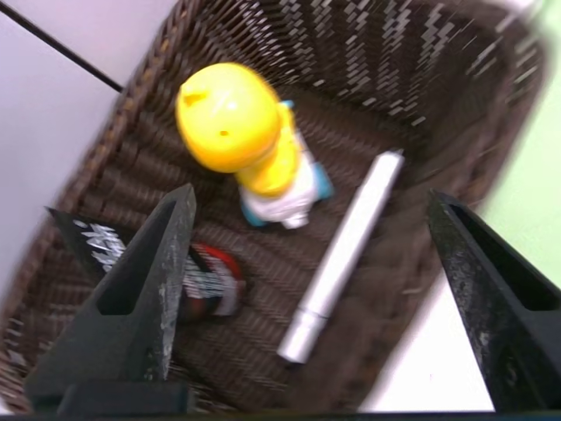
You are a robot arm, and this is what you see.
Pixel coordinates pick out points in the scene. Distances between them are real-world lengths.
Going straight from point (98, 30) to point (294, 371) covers 24 centimeters.
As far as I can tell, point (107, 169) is 23 centimeters from the camera.
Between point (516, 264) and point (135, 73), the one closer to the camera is point (516, 264).
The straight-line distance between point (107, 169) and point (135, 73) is 6 centimeters.
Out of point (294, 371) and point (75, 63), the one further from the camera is point (294, 371).
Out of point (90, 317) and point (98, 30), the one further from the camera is point (98, 30).
